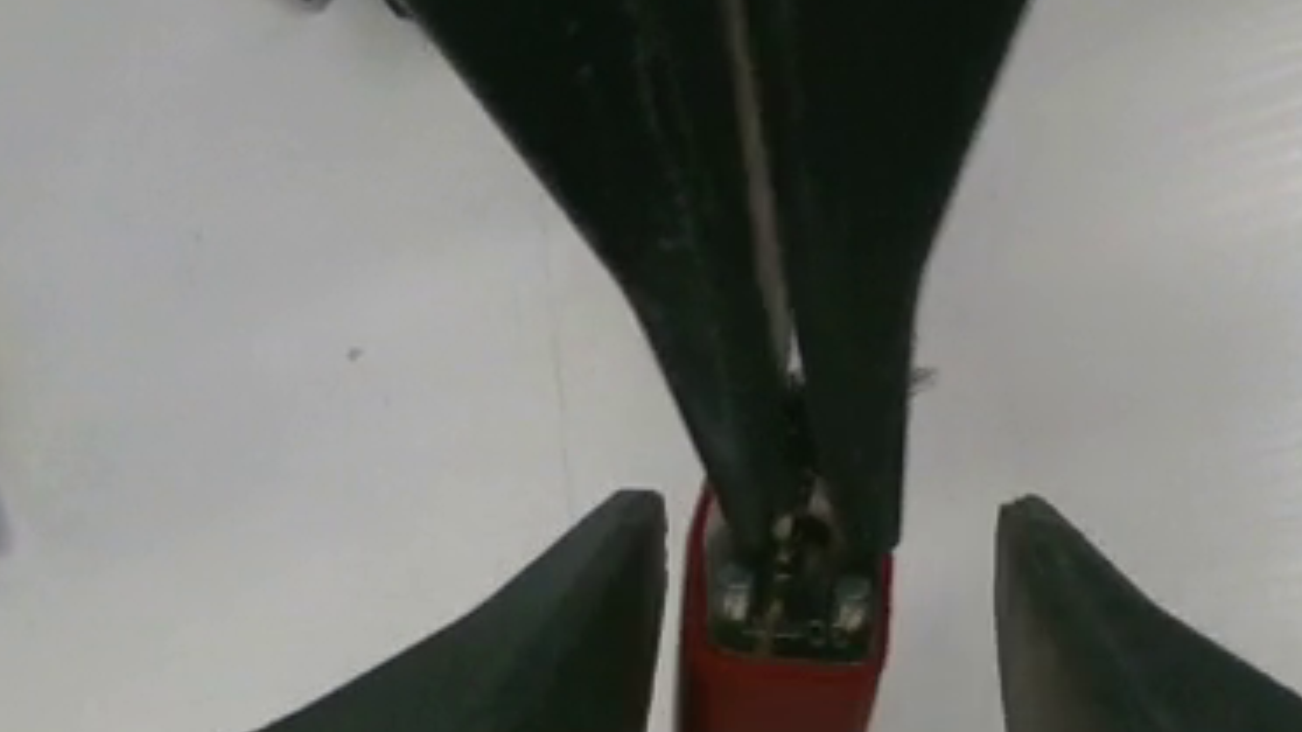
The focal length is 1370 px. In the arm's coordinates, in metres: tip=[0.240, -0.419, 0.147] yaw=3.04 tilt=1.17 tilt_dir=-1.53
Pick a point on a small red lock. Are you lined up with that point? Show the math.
Small red lock: pixel (775, 688)
Going straight down, the gripper lands at: (1039, 616)
Gap right in the image ≈ 0.008 m (as if seen from straight overhead; perspective puts the point's pixel left of the landing spot)
Gap up in the image ≈ -0.019 m
Image right, in the arm's axes = (cos(yaw), sin(yaw)) = (cos(3.04), sin(3.04)) = (-0.995, 0.101)
Image up, in the arm's axes = (-sin(yaw), cos(yaw)) = (-0.101, -0.995)
Move = gap right × image right + gap up × image up = 0.008 × (-0.995, 0.101) + (-0.019) × (-0.101, -0.995) = (-0.006, 0.020) m
Target = tip + move = (0.240, -0.419) + (-0.006, 0.020) = (0.234, -0.399) m
Length of the move = √((-0.006)² + 0.020²) = 0.021 m
Lined up (within 0.02 m)? 0.021 ≥ 0.02, so no
